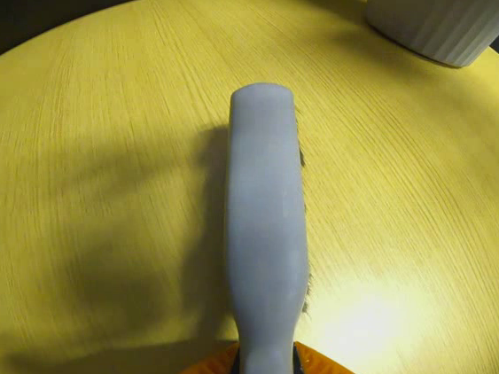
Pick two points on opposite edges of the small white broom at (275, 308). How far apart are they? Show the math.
Actual size ≈ 2.8 cm
Edges: (234, 310), (302, 308)
Size in the image = √((302 - 234)² + (310 - 308)²) = 68 px
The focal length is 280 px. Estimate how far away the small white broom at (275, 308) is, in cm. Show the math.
Distance from the camera = focal length · actual size / size in the image = 280 · 2.8 / 68 = 11.5 cm
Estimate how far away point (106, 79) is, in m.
0.190
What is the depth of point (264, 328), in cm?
10.8
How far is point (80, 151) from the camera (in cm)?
16.5
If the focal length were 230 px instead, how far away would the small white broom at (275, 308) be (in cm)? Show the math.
Distance from the camera = focal length · actual size / size in the image = 230 · 2.8 / 68 = 9.5 cm
